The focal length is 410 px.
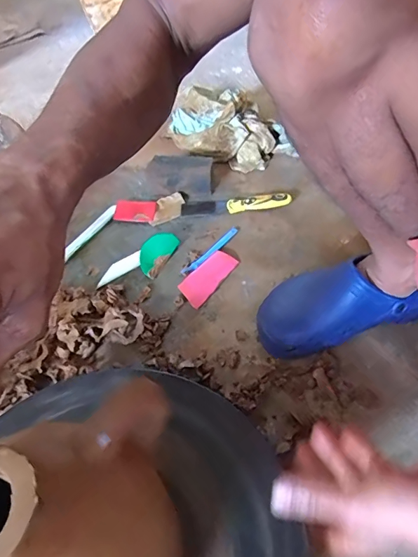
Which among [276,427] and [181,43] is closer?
[181,43]

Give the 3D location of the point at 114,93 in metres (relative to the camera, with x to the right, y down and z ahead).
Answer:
(-0.066, -0.129, 0.288)

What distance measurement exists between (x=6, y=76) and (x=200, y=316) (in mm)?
1075

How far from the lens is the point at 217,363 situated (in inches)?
21.29

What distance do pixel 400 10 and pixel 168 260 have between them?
0.511 m

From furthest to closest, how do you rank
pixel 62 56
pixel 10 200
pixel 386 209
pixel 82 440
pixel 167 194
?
pixel 62 56, pixel 167 194, pixel 386 209, pixel 82 440, pixel 10 200

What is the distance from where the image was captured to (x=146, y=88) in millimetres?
317

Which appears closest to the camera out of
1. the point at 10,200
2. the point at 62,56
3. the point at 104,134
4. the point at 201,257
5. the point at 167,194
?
the point at 10,200

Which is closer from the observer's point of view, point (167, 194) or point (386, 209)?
point (386, 209)

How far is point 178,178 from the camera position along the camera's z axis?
2.409ft

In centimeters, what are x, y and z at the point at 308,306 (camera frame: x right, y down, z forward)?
(13.0, 3.7, 53.9)

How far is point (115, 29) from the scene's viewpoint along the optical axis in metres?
0.332

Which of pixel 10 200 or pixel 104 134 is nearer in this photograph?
pixel 10 200

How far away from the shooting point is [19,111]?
1.058m

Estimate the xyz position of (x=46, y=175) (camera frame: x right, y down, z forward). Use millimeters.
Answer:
(-91, -57, 230)

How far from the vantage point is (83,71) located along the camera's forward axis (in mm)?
300

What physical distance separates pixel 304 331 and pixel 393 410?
0.136 meters

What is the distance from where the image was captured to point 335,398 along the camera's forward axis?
50.1 cm

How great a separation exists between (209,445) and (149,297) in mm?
278

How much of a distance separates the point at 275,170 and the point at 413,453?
543 millimetres

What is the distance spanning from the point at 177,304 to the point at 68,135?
14.93 inches

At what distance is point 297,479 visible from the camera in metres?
0.325

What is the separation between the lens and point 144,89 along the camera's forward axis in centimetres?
31.5
